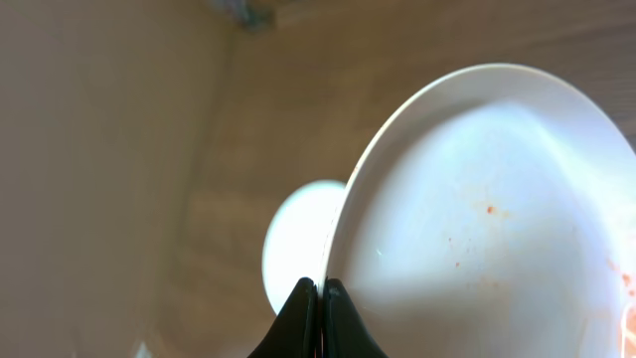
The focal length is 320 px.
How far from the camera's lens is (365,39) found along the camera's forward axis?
0.50 m

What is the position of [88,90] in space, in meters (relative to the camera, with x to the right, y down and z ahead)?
(-0.383, -0.148, 0.530)

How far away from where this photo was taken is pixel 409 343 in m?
0.12

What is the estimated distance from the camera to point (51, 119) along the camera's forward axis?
1.630ft

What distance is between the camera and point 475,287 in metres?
0.13

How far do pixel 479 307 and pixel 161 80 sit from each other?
0.66 meters

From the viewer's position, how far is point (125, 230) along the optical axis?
59.2cm

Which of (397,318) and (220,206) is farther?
(220,206)

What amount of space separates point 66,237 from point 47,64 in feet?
0.90

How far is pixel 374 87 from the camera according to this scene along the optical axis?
1.500ft

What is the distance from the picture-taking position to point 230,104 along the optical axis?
27.59 inches

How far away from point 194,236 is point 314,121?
0.34 m

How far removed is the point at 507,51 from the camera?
352mm

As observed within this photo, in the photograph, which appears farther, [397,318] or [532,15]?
[532,15]

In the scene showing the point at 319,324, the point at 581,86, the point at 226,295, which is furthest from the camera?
the point at 226,295

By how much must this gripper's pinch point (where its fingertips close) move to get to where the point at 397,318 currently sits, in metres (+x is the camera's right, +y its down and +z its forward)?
(0.030, 0.018, 0.025)

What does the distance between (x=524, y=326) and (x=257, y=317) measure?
401mm

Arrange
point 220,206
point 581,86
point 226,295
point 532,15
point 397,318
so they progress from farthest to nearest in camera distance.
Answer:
point 220,206, point 226,295, point 532,15, point 581,86, point 397,318

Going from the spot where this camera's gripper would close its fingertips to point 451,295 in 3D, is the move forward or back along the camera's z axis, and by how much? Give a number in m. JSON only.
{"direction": "forward", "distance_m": 0.034}

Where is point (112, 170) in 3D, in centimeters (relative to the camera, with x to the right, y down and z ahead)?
(-36.7, -1.7, 56.7)

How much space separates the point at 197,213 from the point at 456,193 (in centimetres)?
61.1

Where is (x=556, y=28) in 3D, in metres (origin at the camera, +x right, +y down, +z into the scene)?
(0.243, -0.156, 0.327)

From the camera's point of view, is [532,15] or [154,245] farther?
[154,245]

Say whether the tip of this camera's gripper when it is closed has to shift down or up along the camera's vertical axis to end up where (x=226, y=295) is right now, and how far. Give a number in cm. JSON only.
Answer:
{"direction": "down", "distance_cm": 15.7}

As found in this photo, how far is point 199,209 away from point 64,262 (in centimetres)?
23.2

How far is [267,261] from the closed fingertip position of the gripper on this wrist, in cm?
38.3

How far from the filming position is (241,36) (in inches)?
29.75
